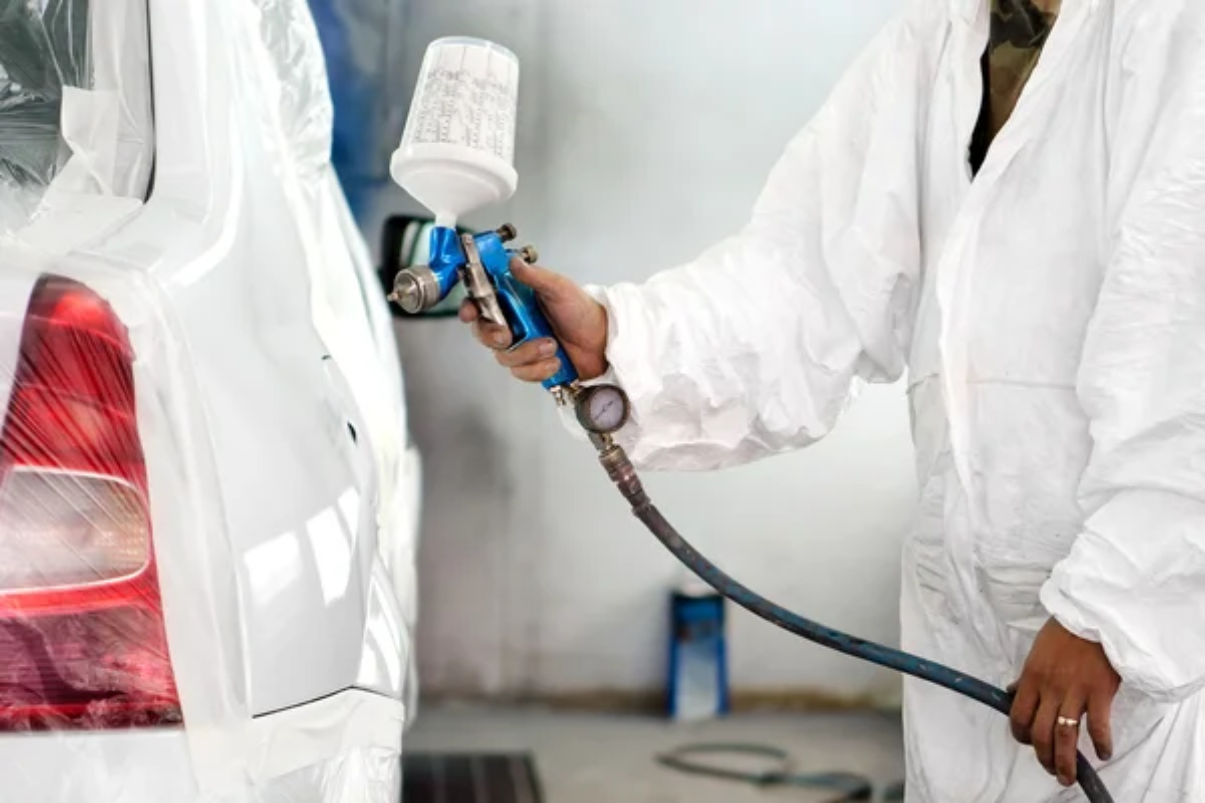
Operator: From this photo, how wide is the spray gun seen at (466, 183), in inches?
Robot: 5.3
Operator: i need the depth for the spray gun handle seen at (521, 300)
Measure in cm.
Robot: 164.1
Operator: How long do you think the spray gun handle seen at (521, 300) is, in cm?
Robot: 15.4
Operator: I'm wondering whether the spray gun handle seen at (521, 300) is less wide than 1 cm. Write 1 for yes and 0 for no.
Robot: 0
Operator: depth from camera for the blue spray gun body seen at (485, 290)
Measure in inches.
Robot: 62.0
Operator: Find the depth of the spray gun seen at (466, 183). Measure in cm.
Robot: 152.5
